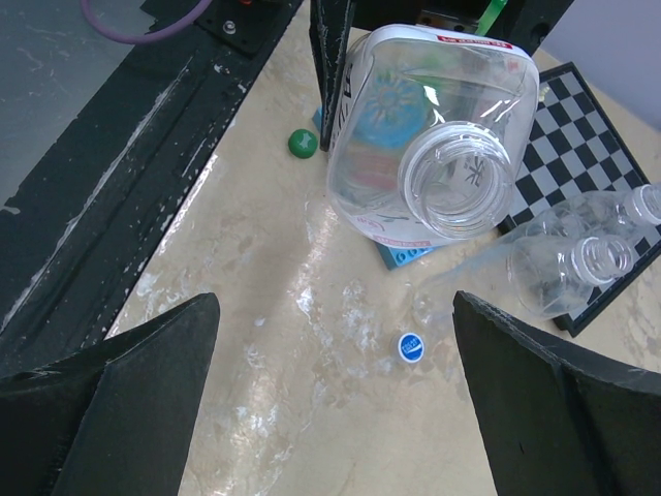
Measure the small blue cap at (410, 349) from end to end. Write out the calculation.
Actual span ~ 2.9 cm
Edge pixels: (410, 333), (410, 363)
Span in the image = 363 - 333 = 30 px
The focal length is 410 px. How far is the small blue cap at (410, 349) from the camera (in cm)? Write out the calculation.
Distance from the camera = focal length * actual span / span in the image = 410 * 2.9 / 30 = 39.6 cm
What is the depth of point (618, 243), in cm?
25.7
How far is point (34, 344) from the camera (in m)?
0.296
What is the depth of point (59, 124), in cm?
34.2
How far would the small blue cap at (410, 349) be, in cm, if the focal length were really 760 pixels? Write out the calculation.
Distance from the camera = focal length * actual span / span in the image = 760 * 2.9 / 30 = 73.5 cm
